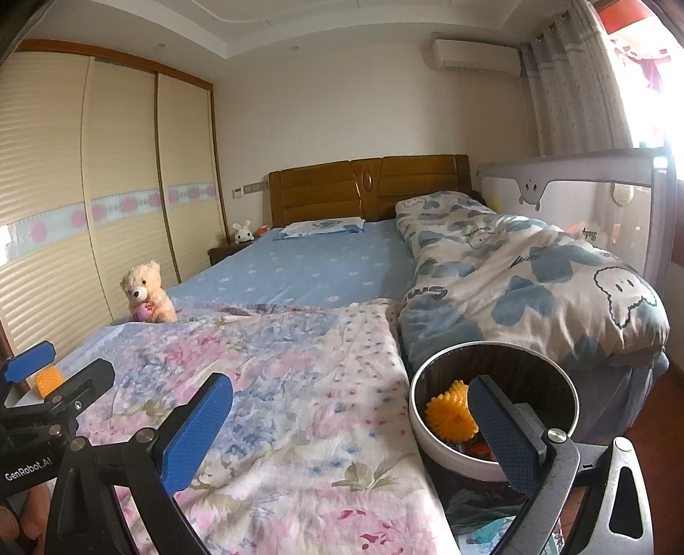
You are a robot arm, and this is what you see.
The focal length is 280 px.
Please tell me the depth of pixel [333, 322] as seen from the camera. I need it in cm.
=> The depth is 51.3 cm.
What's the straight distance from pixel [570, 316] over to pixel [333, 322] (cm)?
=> Approximately 41.7 cm.
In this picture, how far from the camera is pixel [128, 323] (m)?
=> Depth: 0.600 m.
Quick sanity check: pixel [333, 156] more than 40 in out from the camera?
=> yes
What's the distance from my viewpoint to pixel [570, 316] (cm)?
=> The depth is 33.6 cm.
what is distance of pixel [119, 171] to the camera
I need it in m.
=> Somewhere near 1.356 m.
